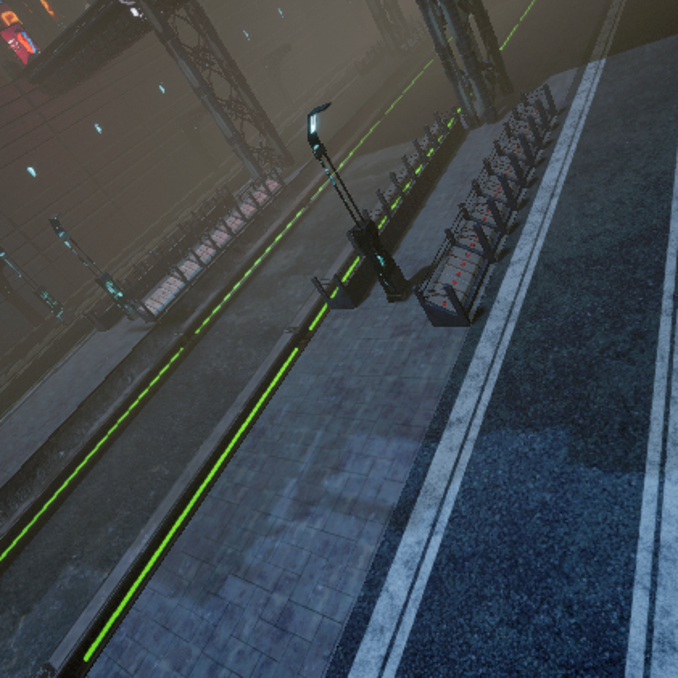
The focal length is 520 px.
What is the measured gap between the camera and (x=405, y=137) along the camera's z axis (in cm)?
2763

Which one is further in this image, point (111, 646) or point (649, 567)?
point (111, 646)

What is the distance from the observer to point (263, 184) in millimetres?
26952

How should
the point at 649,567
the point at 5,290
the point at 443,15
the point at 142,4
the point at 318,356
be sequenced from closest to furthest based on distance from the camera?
the point at 649,567
the point at 318,356
the point at 443,15
the point at 142,4
the point at 5,290

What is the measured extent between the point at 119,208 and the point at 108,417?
22.1 metres

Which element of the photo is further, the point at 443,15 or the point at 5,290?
the point at 5,290

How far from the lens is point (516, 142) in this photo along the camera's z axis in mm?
16492

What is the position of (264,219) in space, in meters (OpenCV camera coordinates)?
(-3.91, -6.41, 26.71)

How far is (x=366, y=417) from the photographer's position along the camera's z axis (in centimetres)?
1177

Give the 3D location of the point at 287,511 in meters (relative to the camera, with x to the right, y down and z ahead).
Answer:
(-1.04, 3.42, 11.02)

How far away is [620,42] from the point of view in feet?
64.7

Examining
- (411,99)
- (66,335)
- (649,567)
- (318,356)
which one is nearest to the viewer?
(649,567)

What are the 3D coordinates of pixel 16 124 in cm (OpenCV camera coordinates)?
(-1995, -1338, 3087)

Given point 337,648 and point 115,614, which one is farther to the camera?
point 115,614

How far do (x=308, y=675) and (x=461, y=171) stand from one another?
15.8 meters

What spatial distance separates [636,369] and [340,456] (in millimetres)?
5986

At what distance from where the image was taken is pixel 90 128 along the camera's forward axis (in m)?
34.4

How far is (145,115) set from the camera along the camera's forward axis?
123 ft

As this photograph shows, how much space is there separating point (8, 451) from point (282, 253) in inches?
524

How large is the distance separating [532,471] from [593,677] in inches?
114

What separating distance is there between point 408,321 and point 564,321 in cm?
400

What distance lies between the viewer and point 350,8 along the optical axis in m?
55.2

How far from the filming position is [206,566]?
1109cm
